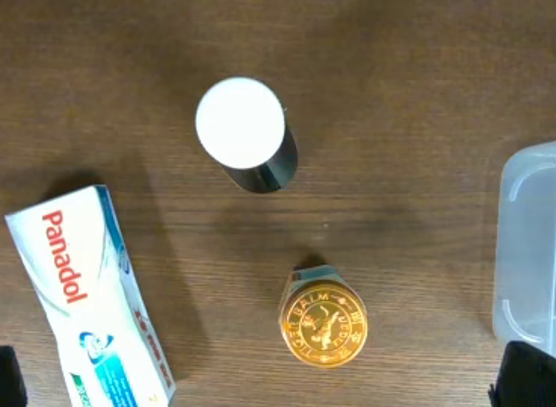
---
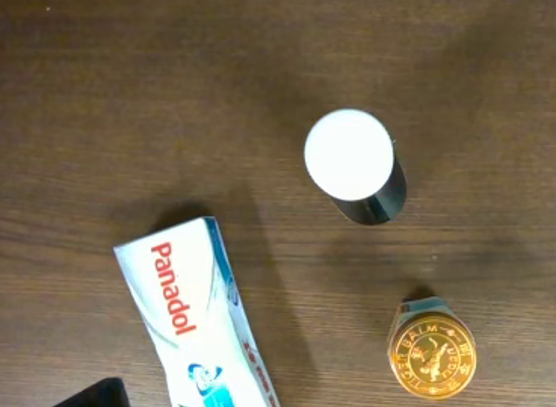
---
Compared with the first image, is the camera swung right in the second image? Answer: no
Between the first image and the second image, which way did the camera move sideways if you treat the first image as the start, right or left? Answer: left
